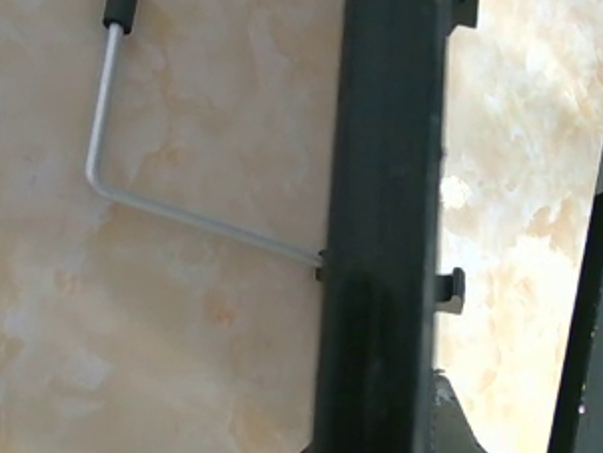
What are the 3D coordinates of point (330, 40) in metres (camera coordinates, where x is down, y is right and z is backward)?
(-0.083, 0.014, -0.362)

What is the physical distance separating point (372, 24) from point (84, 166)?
23.3 centimetres

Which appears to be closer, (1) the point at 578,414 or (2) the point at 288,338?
(2) the point at 288,338

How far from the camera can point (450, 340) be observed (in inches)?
14.67

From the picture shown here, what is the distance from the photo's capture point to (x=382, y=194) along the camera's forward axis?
58 mm

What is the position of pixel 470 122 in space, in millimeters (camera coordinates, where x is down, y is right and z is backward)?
(-55, 90, -415)

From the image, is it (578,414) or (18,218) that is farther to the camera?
(578,414)

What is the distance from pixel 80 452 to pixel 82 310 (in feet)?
0.154

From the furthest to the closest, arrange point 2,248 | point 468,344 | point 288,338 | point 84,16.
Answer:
point 468,344
point 288,338
point 84,16
point 2,248

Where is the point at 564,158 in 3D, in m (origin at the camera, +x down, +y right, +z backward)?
(-0.041, 0.158, -0.461)

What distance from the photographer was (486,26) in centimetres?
43.9

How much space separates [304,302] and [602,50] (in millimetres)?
309

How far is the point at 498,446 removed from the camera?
379 mm

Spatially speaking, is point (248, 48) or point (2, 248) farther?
point (248, 48)

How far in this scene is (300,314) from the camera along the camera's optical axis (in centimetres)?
32.2

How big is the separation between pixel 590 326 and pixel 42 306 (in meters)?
0.314

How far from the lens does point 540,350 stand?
16.30 inches

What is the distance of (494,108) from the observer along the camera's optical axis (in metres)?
0.429

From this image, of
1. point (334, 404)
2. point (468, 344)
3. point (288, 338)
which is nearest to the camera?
point (334, 404)

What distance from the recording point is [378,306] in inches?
2.20

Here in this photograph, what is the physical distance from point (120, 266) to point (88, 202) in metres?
0.024

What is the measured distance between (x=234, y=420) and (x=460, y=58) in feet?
0.766

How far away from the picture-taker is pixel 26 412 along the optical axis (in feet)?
0.828
